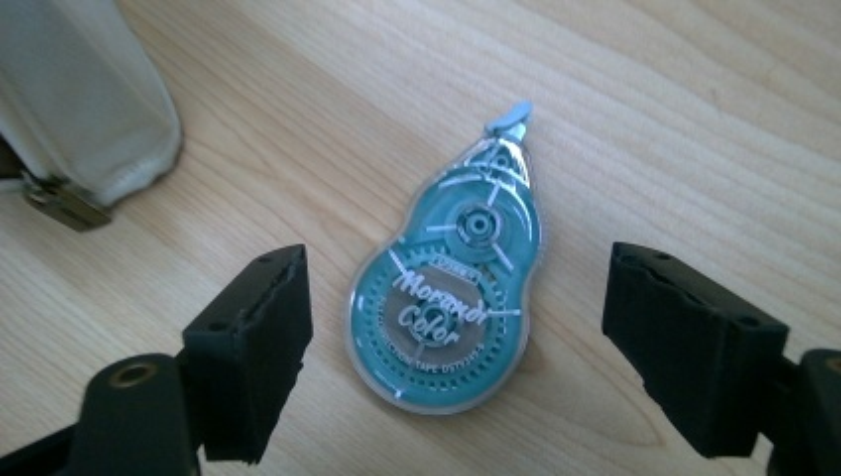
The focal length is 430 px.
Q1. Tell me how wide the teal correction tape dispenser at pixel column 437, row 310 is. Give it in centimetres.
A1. Probably around 4.3 cm.

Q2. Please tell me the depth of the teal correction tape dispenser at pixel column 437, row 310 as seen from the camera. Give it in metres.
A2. Estimated at 0.123 m.

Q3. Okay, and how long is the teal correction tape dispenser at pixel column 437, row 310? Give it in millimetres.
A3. I'd guess 75 mm.

